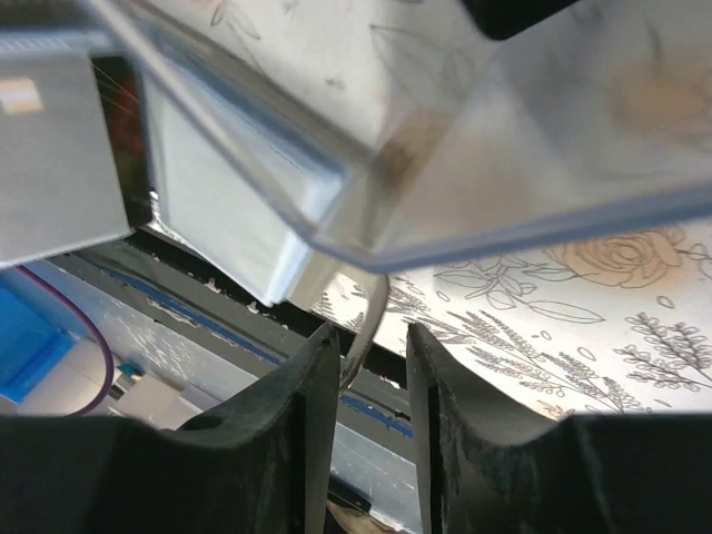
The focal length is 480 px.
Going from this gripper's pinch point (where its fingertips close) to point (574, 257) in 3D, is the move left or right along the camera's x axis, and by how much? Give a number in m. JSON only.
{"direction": "right", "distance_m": 0.049}

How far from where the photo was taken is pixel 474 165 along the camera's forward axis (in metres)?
0.11

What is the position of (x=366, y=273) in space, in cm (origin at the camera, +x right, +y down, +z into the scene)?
(0.4, 0.2, 17.2)

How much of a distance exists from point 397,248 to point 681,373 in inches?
3.49

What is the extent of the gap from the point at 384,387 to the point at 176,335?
0.686 feet

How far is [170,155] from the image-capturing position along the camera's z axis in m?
0.16

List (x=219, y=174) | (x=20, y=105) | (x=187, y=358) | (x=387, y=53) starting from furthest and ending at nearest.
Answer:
(x=187, y=358)
(x=219, y=174)
(x=20, y=105)
(x=387, y=53)

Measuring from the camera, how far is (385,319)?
0.19 meters

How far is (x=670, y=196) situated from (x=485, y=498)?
0.07m

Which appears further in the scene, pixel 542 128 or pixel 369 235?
pixel 369 235

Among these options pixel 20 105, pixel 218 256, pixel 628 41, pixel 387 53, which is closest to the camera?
pixel 628 41

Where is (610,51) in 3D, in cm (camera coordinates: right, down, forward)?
(4.2, -3.6, 7.8)

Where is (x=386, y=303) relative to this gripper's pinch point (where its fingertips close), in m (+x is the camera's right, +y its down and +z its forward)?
(0.007, -0.006, 0.033)

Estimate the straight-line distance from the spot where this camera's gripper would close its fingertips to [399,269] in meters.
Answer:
0.02

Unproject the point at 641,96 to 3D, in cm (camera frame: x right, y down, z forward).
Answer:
(4.9, -3.0, 8.1)

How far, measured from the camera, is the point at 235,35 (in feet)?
0.38

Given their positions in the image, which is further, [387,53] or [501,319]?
[501,319]

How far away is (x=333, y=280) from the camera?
0.623 feet

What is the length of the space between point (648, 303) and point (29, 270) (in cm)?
55.0

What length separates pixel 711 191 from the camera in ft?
0.29

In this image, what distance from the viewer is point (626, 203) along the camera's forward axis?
0.322 ft

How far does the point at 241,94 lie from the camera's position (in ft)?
0.42

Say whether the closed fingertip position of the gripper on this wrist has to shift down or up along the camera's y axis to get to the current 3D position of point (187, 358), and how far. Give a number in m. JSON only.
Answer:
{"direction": "down", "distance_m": 0.064}

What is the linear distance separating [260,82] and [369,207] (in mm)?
45

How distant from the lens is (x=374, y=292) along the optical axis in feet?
0.59

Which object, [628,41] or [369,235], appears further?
[369,235]

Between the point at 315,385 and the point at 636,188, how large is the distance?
7.6 centimetres
